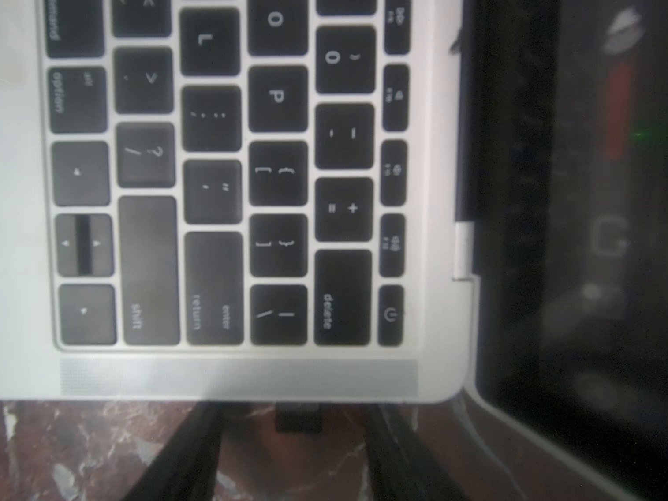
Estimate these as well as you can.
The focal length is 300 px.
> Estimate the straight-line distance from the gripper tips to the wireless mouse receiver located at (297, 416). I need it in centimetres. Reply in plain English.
The gap between the jaw tips and the wireless mouse receiver located at (297, 416) is about 0.6 centimetres.
